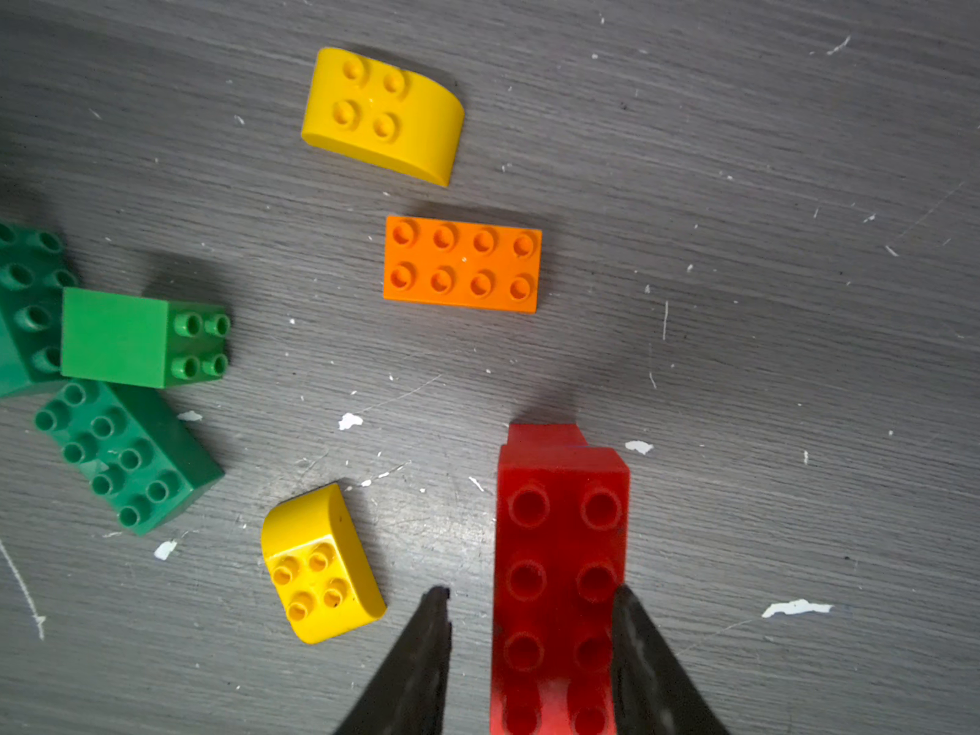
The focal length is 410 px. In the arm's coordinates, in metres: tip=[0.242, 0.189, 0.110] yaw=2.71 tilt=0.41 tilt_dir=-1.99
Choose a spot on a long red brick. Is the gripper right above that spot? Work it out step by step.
Long red brick: at (561, 540)
Where the gripper would land: (539, 606)
Gap right in the image: about 0.005 m
Gap up in the image: about 0.016 m
Image right, in the arm's axes = (cos(yaw), sin(yaw)) = (cos(2.71), sin(2.71)) = (-0.908, 0.418)
Image up, in the arm's axes = (-sin(yaw), cos(yaw)) = (-0.418, -0.908)
Move = gap right * image right + gap up * image up = 0.005 * (-0.908, 0.418) + 0.016 * (-0.418, -0.908) = (-0.011, -0.012) m
Target = tip + move = (0.242, 0.189) + (-0.011, -0.012) = (0.231, 0.177) m
Distance to move = sqrt((-0.011)^2 + (-0.012)^2) = 0.016 m
Lined up (within 0.02 m)? 0.016 < 0.02, so yes
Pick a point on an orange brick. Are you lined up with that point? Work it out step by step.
Orange brick: at (463, 264)
Where the gripper would land: (539, 606)
Gap right in the image: about -0.031 m
Gap up in the image: about 0.087 m
Image right, in the arm's axes = (cos(yaw), sin(yaw)) = (cos(2.71), sin(2.71)) = (-0.908, 0.418)
Image up, in the arm's axes = (-sin(yaw), cos(yaw)) = (-0.418, -0.908)
Move = gap right * image right + gap up * image up = -0.031 * (-0.908, 0.418) + 0.087 * (-0.418, -0.908) = (-0.008, -0.092) m
Target = tip + move = (0.242, 0.189) + (-0.008, -0.092) = (0.234, 0.097) m
Distance to move = sqrt((-0.008)^2 + (-0.092)^2) = 0.092 m
Lined up (within 0.02 m)? 0.092 >= 0.02, so no
